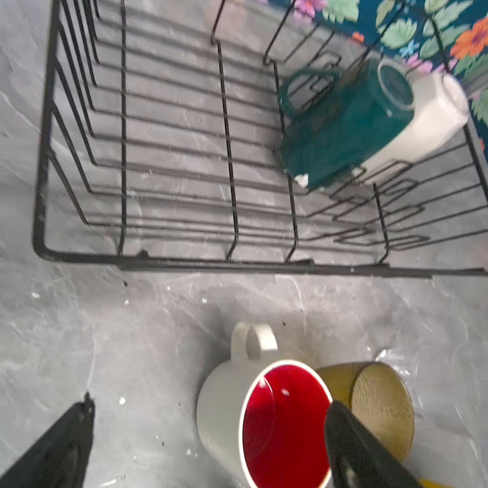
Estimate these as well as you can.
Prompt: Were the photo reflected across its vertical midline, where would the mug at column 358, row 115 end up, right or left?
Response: left

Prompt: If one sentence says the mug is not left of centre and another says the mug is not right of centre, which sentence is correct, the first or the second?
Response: the first

